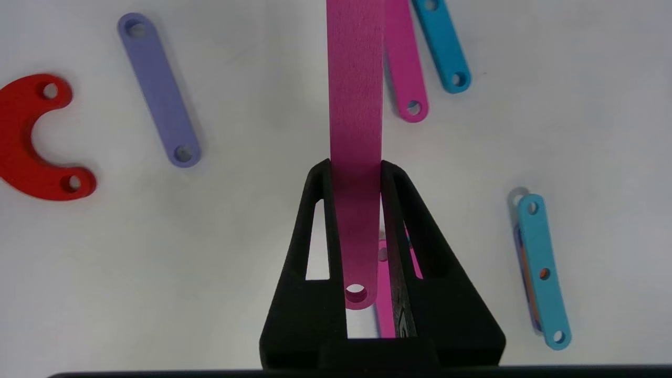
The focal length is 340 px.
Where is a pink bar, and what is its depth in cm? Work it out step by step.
Location: (354, 105)
Edges: (331, 154), (380, 154)
Apparent size = 380 - 331 = 49 px
Physical size ~ 1.7 cm
Distance from the camera = focal length * physical size / apparent size = 340 * 1.7 / 49 = 11.8 cm
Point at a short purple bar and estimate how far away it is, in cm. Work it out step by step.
Location: (157, 88)
Edges: (144, 96), (176, 83)
Apparent size = sqrt((176 - 144)**2 + (96 - 83)**2) = 35 px
Physical size ~ 1.9 cm
Distance from the camera = focal length * physical size / apparent size = 340 * 1.9 / 35 = 18.5 cm
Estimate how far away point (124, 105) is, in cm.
19.4
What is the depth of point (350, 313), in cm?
23.0
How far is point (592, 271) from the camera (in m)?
0.261
